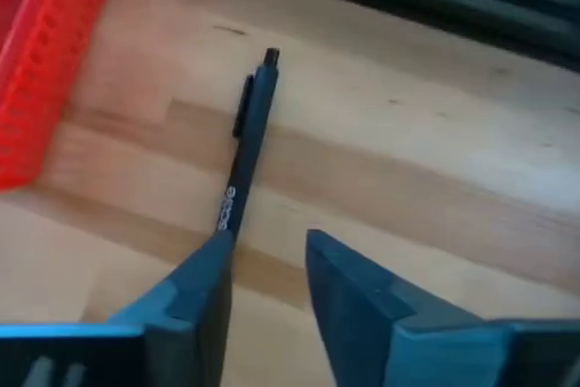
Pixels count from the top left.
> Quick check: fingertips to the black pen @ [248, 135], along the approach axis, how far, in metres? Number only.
0.064
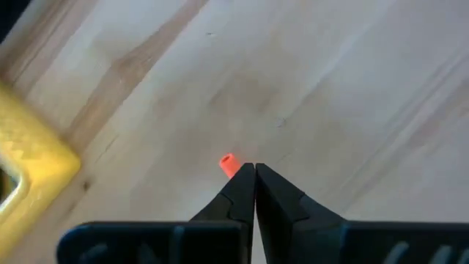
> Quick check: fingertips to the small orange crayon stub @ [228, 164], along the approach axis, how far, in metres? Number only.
0.041
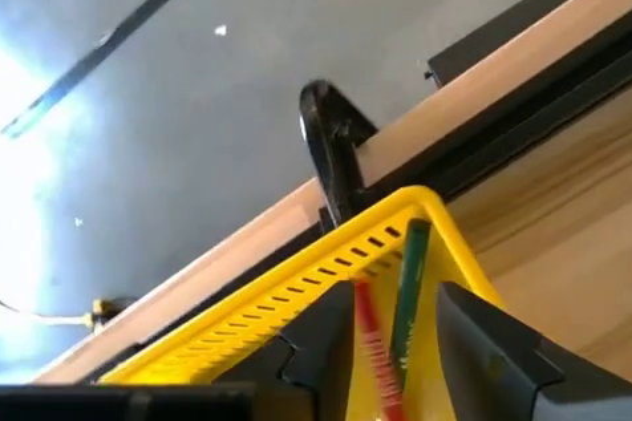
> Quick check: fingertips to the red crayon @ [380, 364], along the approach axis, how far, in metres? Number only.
0.044
